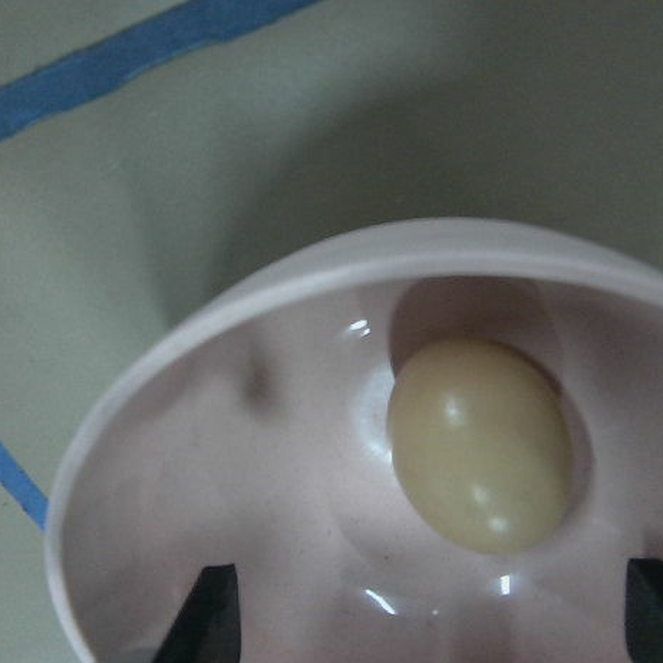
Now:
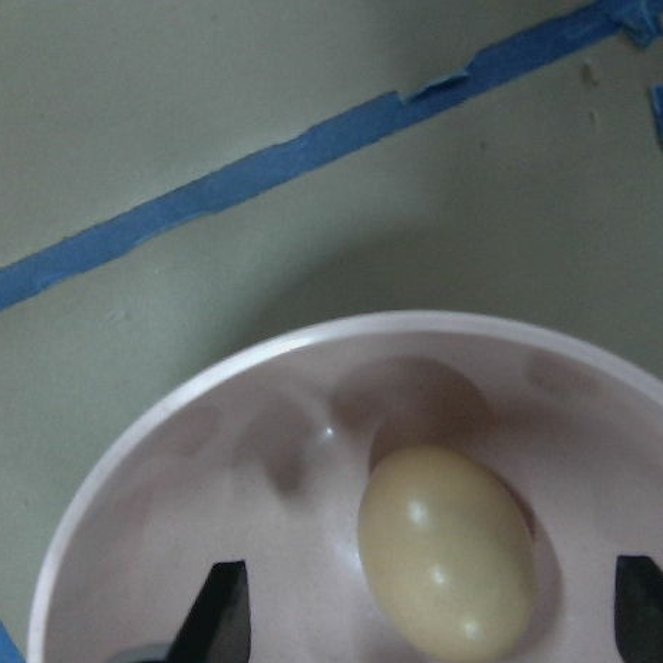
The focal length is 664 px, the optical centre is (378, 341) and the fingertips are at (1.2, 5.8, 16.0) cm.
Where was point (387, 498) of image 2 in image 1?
[422, 398]
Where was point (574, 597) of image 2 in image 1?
[605, 486]
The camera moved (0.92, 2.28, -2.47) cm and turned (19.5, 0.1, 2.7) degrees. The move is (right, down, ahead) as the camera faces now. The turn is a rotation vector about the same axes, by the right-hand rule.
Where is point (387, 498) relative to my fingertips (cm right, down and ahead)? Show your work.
Same point in image 1: (422, 398)
Lens distortion: small
Without the rotation = (422, 398) rotated by (-19.5, -0.1, -2.7) degrees = (433, 640)
Parallax in y = 640 - 498 = 142 px
Pixels from centre = 640 - 341 = 299 px
Depth = (focal length × move down - pixels from centre × move ahead) / parallax = (664 × 2.28 - 299 × (-2.47)) / 142 = (1513.92 - (-738.53)) / 142 = 2252.45 / 142 = 15.9 cm
Right of the camera = (x - centre x) × depth / focal length = (387 - 378) × 15.9 / 664 = 0.2 cm
Down from the camera = (y - centre y) × depth / focal length = (498 - 341) × 15.9 / 664 = 3.8 cm
From the fingertips = (right, down, depth) - fingertips = (0.2, 3.8, 15.9) - (1.2, 5.8, 16.0) = (-1.0, -2.0, -0.1) cm
Between the fingers? no
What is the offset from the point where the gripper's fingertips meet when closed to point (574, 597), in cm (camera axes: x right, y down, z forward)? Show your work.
Same point in image 1: (605, 486)
Lens distortion: small
Without the rotation = (605, 486) rotated by (-19.5, -0.1, -2.7) degrees = (650, 739)
Parallax in y = 739 - 597 = 142 px
Pixels from centre = 739 - 341 = 398 px
Depth = (focal length × move down - pixels from centre × move ahead) / parallax = (664 × 2.28 - 398 × (-2.47)) / 142 = (1513.92 - (-983.06)) / 142 = 2496.98 / 142 = 17.6 cm
Right of the camera = (x - centre x) × depth / focal length = (574 - 378) × 17.6 / 664 = 5.2 cm
Down from the camera = (y - centre y) × depth / focal length = (597 - 341) × 17.6 / 664 = 6.8 cm
From the fingertips = (right, down, depth) - fingertips = (5.2, 6.8, 17.6) - (1.2, 5.8, 16.0) = (4.0, 1.0, 1.6) cm
Between the fingers? maybe
